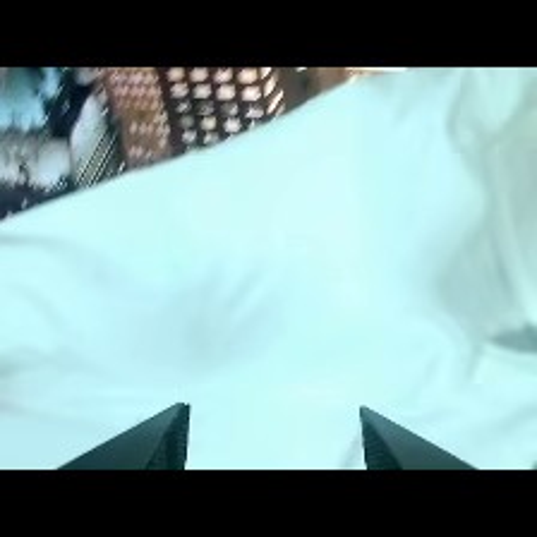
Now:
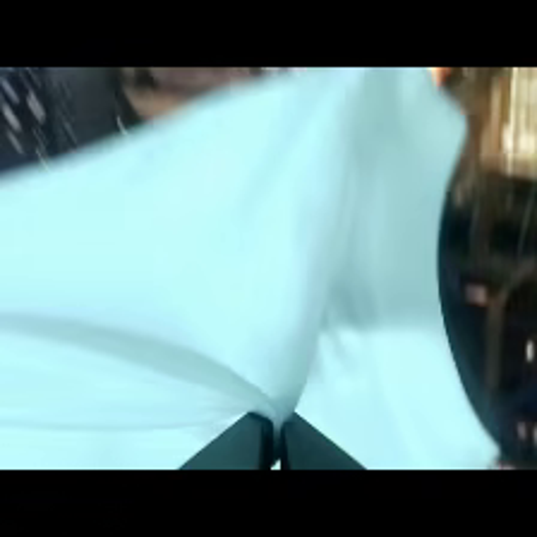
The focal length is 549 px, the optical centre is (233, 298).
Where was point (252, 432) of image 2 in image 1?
on the gripper
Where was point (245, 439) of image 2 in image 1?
on the gripper
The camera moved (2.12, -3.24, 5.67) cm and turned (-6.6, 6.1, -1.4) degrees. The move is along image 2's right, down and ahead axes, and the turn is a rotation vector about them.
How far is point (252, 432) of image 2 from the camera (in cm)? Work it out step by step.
Same point in image 1: it moves with the camera, so can't triangulate
Estimated depth ≈ 13.7 cm
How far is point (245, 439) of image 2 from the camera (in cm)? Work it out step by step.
Same point in image 1: it moves with the camera, so can't triangulate
Estimated depth ≈ 13.2 cm
